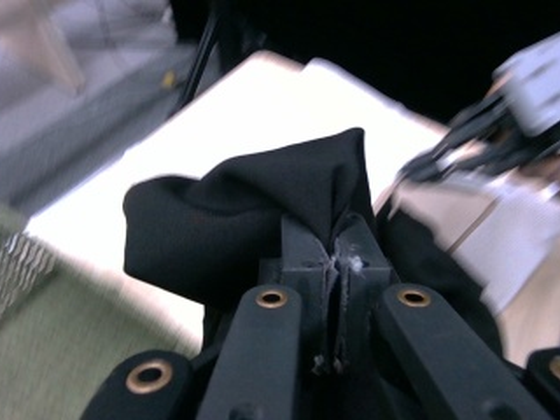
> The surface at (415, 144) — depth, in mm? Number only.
602
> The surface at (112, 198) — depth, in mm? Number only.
529
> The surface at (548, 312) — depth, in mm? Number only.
434
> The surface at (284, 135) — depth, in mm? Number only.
608
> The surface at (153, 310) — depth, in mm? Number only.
443
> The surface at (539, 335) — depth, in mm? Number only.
419
